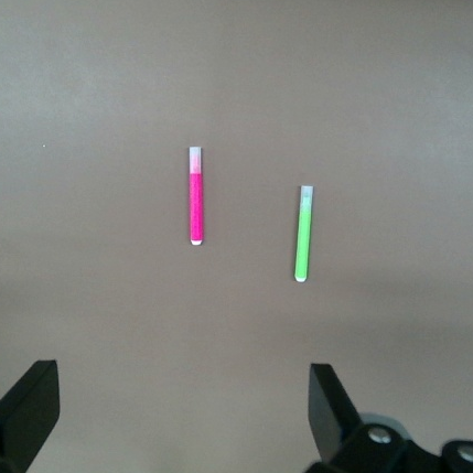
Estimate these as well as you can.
Shifting my gaze from the pink pen at (x=195, y=151) to the green pen at (x=305, y=194) in this shot, do my eyes move left or right? Answer: right
In a swap of the pink pen at (x=195, y=151) and the green pen at (x=305, y=194), is the green pen at (x=305, y=194)'s trip across the image toward the left or right? Answer: left
